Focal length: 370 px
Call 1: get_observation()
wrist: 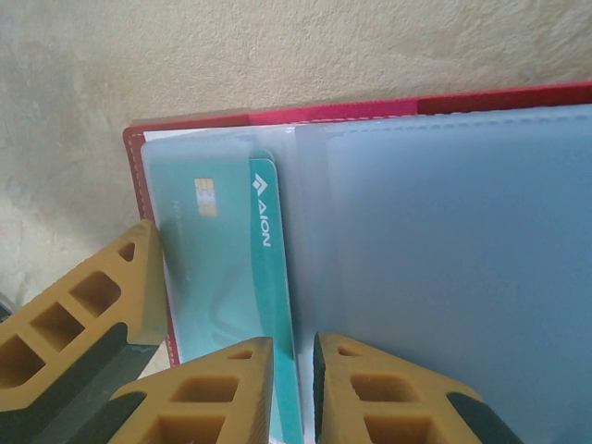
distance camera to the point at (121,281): 10 cm
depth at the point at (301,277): 9 cm
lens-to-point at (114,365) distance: 9 cm
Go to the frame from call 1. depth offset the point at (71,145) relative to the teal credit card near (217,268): 5 cm
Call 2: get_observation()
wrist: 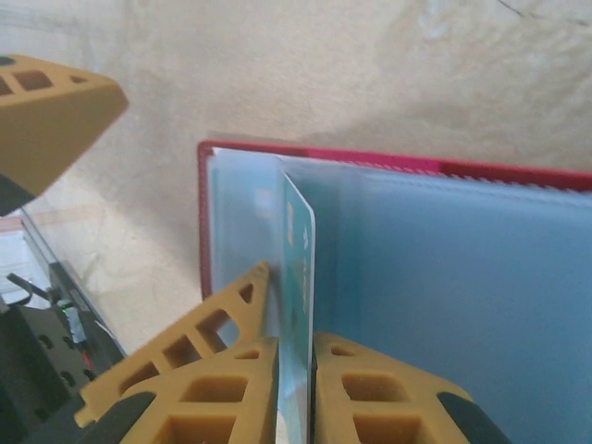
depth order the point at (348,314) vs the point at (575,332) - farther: The point at (348,314)
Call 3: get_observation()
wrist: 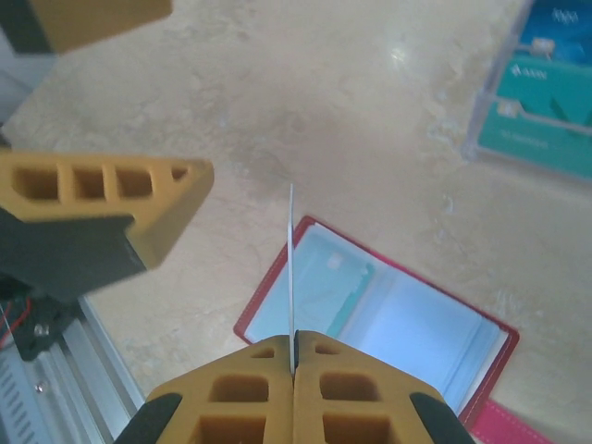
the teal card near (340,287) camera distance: 25 cm
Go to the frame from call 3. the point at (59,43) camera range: 17 cm
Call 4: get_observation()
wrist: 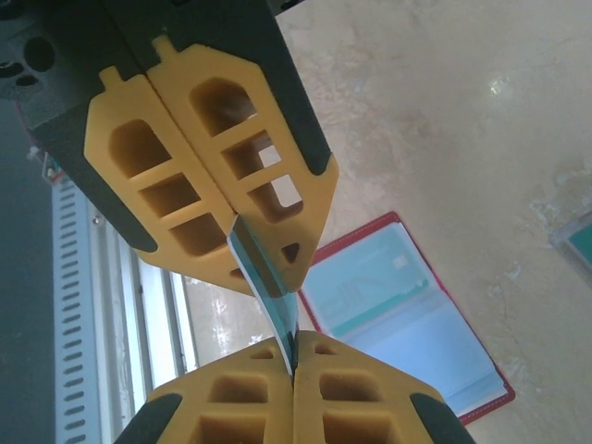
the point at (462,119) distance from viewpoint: 33 cm
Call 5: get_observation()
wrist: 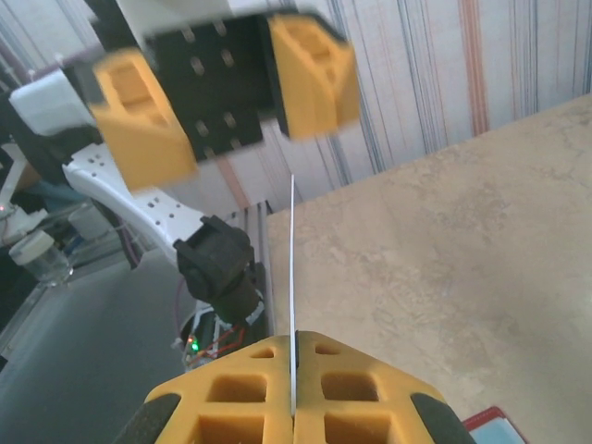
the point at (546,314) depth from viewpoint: 37 cm
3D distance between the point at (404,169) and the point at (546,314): 38 cm
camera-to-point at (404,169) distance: 69 cm
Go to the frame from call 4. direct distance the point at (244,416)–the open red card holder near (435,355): 24 cm
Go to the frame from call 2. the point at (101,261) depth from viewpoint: 30 cm
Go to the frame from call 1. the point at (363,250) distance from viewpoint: 8 cm
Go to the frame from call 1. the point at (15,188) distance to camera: 22 cm
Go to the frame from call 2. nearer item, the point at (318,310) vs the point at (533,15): The point at (533,15)
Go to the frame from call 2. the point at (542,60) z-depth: 7 cm
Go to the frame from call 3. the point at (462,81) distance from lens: 27 cm
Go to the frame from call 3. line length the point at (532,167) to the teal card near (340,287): 15 cm
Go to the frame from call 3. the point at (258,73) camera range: 36 cm
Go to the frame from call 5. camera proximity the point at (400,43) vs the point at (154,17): The point at (154,17)
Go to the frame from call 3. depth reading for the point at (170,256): 33 cm
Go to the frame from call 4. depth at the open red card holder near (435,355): 26 cm
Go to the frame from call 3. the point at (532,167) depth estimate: 24 cm
